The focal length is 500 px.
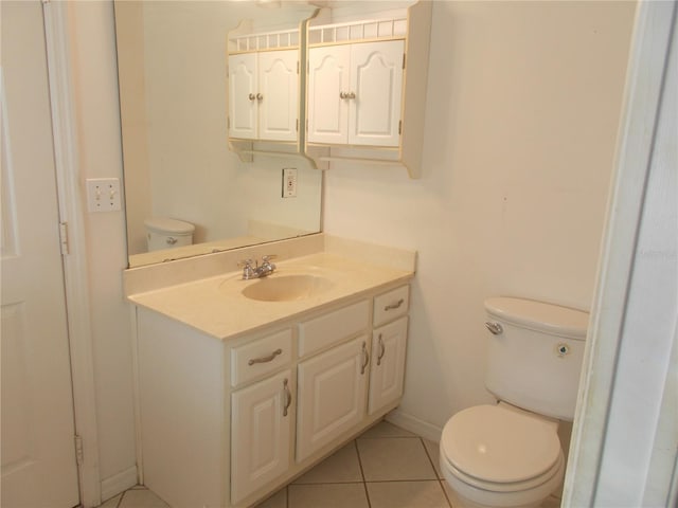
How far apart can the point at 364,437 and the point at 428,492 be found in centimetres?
46

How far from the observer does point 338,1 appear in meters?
2.46

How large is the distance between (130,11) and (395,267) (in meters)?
1.55

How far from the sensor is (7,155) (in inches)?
62.4

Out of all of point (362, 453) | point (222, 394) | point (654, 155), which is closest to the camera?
point (654, 155)

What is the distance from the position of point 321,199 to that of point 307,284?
1.82ft

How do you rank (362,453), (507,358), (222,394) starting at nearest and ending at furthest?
(222,394)
(507,358)
(362,453)

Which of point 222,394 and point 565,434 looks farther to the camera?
point 565,434

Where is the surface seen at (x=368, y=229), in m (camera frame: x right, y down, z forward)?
(0.15, -0.13, 2.58)

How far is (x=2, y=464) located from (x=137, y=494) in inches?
20.4

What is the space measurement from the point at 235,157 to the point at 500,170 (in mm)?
1206

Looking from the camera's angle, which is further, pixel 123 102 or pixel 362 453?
pixel 362 453

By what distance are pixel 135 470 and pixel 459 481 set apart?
1315 mm

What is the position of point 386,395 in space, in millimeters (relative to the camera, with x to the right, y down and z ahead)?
(229, 688, 2443)

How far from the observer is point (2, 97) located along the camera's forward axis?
5.08 ft

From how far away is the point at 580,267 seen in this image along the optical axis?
1.96 meters

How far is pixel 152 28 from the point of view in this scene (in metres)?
1.90

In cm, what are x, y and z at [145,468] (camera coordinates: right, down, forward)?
(-79, 87, 204)

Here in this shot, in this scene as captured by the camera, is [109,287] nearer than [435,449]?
Yes

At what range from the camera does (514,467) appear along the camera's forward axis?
1.62 meters

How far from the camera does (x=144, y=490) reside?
2.05m

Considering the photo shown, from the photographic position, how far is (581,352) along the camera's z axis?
1857mm

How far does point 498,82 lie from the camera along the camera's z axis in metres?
2.06
